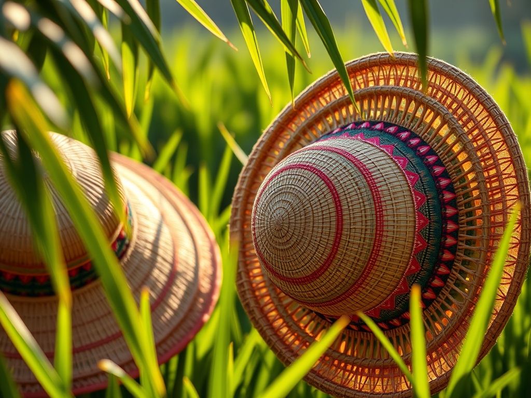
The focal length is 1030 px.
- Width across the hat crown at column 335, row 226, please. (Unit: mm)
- 169 mm
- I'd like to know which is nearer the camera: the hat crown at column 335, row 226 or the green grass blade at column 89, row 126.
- the green grass blade
